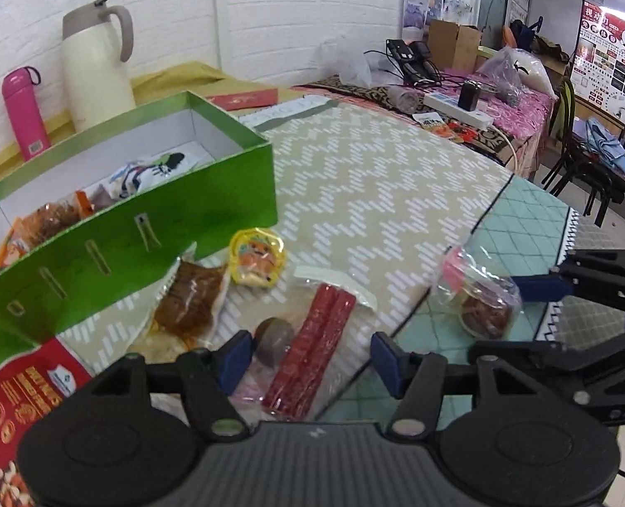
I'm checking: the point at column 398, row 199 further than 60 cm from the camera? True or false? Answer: False
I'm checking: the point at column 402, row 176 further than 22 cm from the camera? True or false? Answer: True
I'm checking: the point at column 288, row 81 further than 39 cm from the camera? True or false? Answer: True
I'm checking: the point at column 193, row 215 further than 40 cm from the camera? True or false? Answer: False
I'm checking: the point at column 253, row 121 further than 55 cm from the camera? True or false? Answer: False
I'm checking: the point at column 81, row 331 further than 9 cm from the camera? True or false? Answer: True
